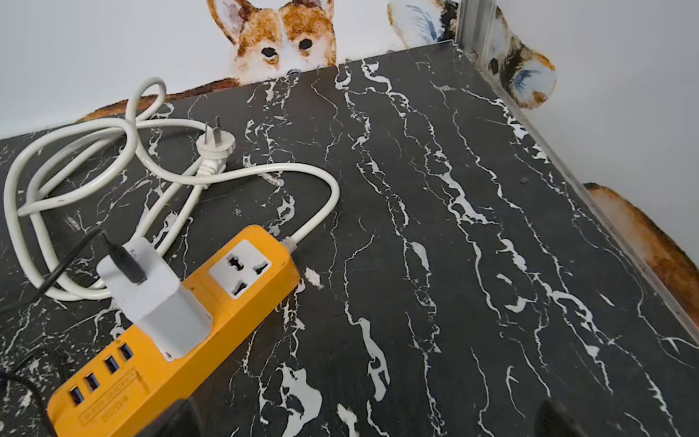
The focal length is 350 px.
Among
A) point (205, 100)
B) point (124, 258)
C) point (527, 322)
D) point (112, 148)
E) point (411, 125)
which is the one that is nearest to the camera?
point (124, 258)

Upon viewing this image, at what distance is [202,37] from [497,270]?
1.378 ft

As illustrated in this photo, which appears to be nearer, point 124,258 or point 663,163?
point 124,258

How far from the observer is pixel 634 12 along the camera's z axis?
273mm

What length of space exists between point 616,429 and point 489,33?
0.448 metres

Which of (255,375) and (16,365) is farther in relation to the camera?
(16,365)

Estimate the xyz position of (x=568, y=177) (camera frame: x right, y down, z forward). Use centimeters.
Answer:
(19.8, -3.5, 30.3)

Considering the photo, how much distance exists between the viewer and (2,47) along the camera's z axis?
16.00 inches

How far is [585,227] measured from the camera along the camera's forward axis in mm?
272

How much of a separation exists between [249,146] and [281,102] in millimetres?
75

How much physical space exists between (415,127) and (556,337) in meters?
0.224

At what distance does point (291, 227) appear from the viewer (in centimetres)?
30.6

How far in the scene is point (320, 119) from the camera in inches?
15.31

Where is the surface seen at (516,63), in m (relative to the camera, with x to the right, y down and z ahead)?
(0.210, -0.181, 0.424)

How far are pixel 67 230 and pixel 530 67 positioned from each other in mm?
514

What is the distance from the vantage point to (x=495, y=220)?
0.939 ft

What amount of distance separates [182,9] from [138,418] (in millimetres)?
396

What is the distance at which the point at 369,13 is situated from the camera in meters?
0.453

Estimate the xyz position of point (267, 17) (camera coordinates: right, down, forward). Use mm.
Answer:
(-100, -231, 435)

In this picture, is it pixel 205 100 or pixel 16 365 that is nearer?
pixel 16 365

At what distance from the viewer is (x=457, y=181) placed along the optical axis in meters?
0.314

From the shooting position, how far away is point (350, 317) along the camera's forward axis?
9.98 inches

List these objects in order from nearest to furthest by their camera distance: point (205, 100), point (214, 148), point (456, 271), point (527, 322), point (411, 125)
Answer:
point (527, 322), point (456, 271), point (214, 148), point (411, 125), point (205, 100)
